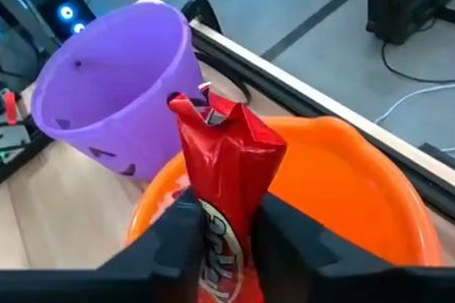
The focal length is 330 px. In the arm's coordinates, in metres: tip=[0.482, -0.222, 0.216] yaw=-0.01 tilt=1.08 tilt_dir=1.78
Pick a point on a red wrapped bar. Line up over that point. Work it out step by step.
Red wrapped bar: pixel (228, 195)
Where the gripper would land: (232, 203)
Gap right in the picture: about 0.005 m
Gap up in the picture: about -0.011 m, ignoring height (the point only appears above the landing spot because of the viewpoint)
Picture right, in the arm's axes = (cos(yaw), sin(yaw)) = (cos(-0.01), sin(-0.01)) = (1.000, -0.010)
Picture up, in the arm's axes = (-sin(yaw), cos(yaw)) = (0.010, 1.000)
Move = gap right * picture right + gap up * picture up = 0.005 * (1.000, -0.010) + (-0.011) * (0.010, 1.000) = (0.005, -0.011) m
Goal = tip + move = (0.482, -0.222) + (0.005, -0.011) = (0.487, -0.233) m
Length of the move = sqrt(0.005^2 + (-0.011)^2) = 0.012 m
Lined up before moving (within 0.02 m)? 0.012 < 0.02, so yes
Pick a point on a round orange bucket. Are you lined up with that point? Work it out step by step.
Round orange bucket: pixel (365, 184)
Where the gripper would land: (232, 203)
Gap right in the picture: about 0.054 m
Gap up in the picture: about 0.050 m
Picture right, in the arm's axes = (cos(yaw), sin(yaw)) = (cos(-0.01), sin(-0.01)) = (1.000, -0.010)
Picture up, in the arm's axes = (-sin(yaw), cos(yaw)) = (0.010, 1.000)
Move = gap right * picture right + gap up * picture up = 0.054 * (1.000, -0.010) + 0.050 * (0.010, 1.000) = (0.054, 0.049) m
Goal = tip + move = (0.482, -0.222) + (0.054, 0.049) = (0.536, -0.173) m
Length of the move = sqrt(0.054^2 + 0.049^2) = 0.073 m
Lined up (within 0.02 m)? 0.073 >= 0.02, so no
